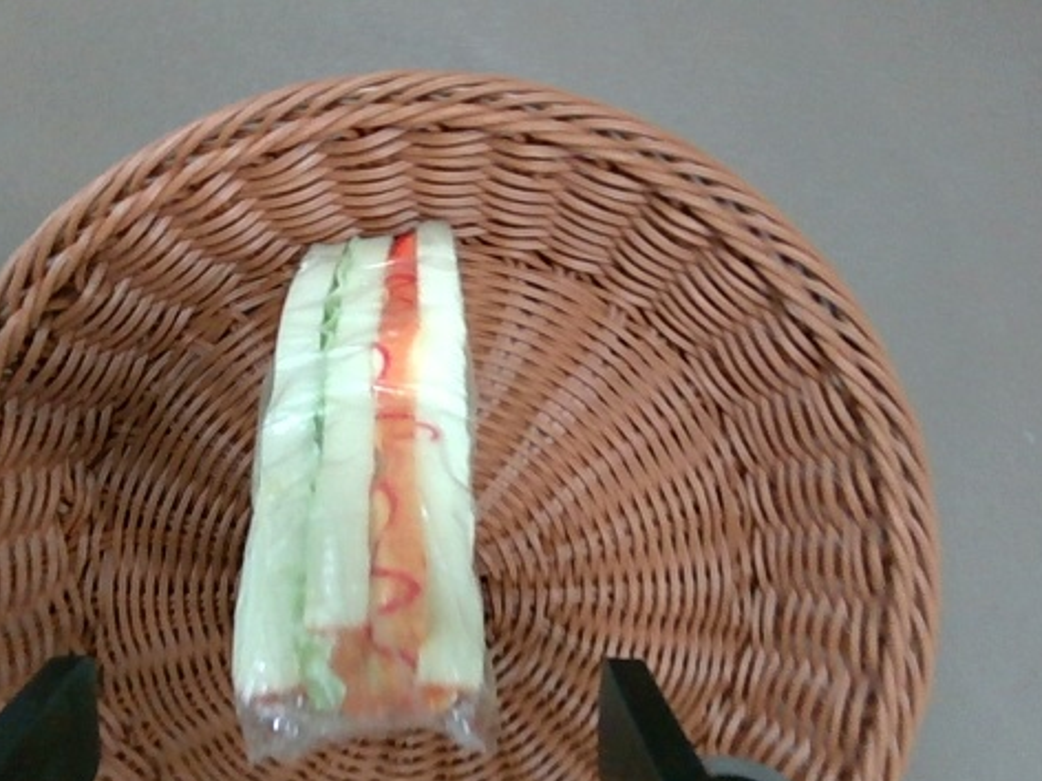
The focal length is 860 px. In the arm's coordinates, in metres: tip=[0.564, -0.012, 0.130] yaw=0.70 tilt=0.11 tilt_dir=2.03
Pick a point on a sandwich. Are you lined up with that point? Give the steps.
Sandwich: pixel (367, 497)
Spot straight below the gripper: (355, 671)
Offset right in the image ≈ 0.002 m
Offset up in the image ≈ 0.029 m
Image right, in the arm's axes = (cos(yaw), sin(yaw)) = (cos(0.70), sin(0.70)) = (0.765, 0.644)
Image up, in the arm's axes = (-sin(yaw), cos(yaw)) = (-0.644, 0.765)
Move = offset right × image right + offset up × image up = 0.002 × (0.765, 0.644) + 0.029 × (-0.644, 0.765) = (-0.017, 0.023) m
Target = tip + move = (0.564, -0.012) + (-0.017, 0.023) = (0.547, 0.011) m
Length of the move = √((-0.017)² + 0.023²) = 0.029 m
Lined up (within 0.02 m)? 0.029 ≥ 0.02, so no
